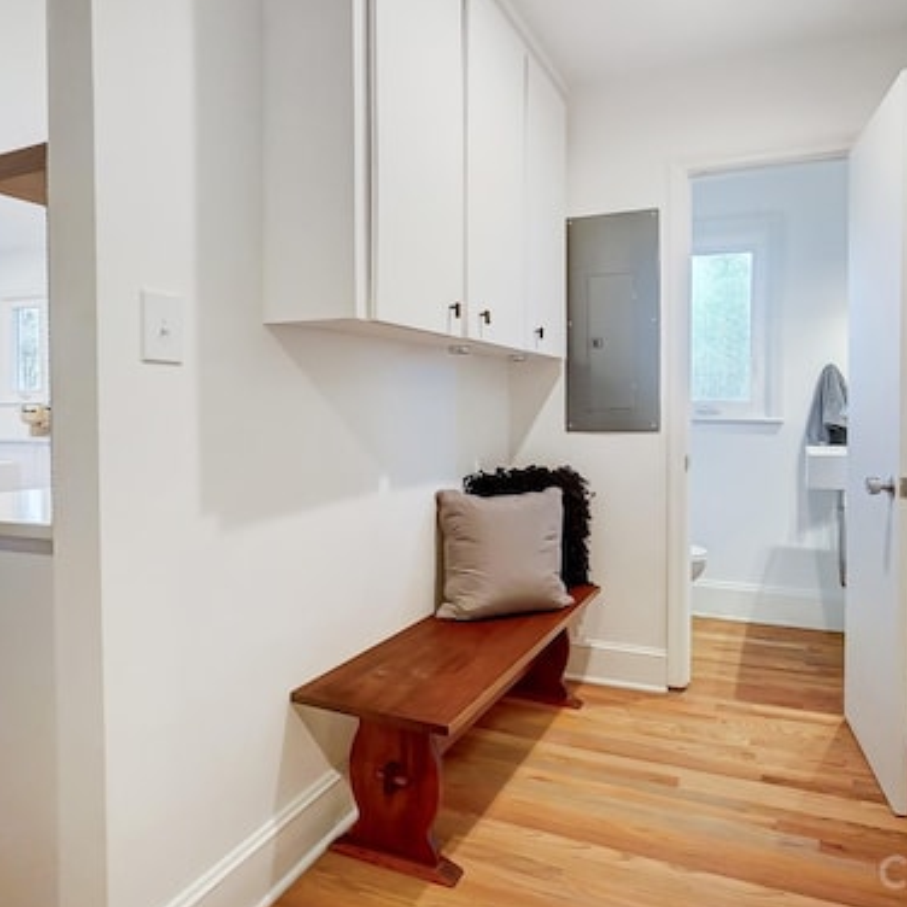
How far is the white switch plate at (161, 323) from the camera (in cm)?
118.0
